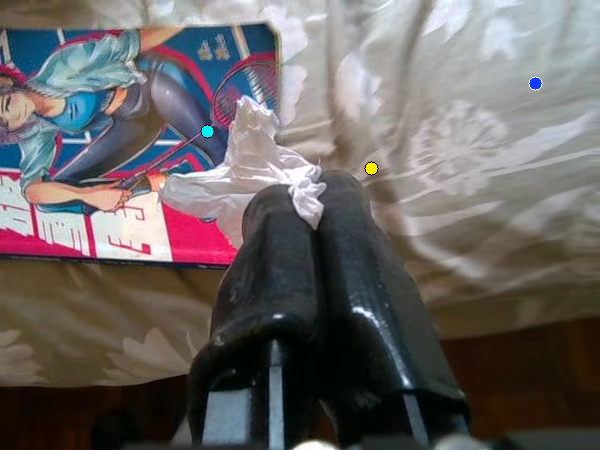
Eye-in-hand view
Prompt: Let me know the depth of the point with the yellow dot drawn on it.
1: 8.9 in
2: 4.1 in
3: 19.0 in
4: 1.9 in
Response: 1

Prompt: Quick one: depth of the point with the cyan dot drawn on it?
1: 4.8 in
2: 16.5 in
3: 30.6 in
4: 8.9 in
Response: 4

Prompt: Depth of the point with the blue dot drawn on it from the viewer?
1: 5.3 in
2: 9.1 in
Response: 2

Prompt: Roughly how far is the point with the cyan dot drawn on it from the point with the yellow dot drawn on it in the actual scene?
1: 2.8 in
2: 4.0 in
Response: 2

